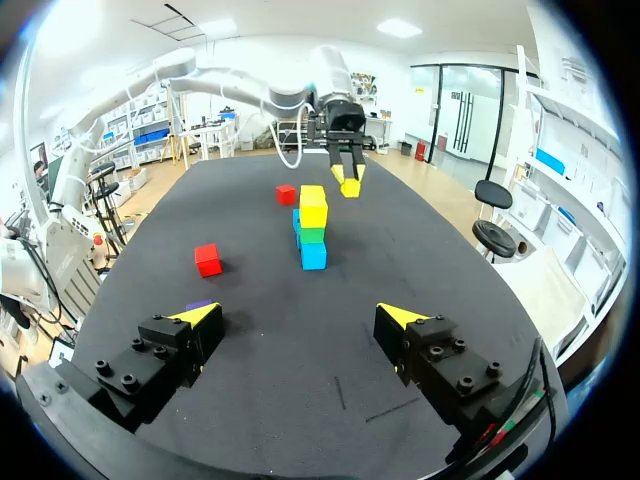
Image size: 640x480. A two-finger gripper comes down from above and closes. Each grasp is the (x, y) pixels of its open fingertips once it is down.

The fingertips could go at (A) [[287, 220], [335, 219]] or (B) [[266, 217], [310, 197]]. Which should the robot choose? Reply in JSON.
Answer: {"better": "A", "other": "slips"}

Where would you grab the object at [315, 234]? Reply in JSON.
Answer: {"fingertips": [[291, 218], [331, 218]]}

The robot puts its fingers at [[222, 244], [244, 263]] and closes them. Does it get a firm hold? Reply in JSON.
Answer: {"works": false, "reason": "misses"}

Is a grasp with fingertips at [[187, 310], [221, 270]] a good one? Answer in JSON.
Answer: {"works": false, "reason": "finger_hits_object"}

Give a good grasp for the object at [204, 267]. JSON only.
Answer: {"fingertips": [[192, 269], [228, 261]]}

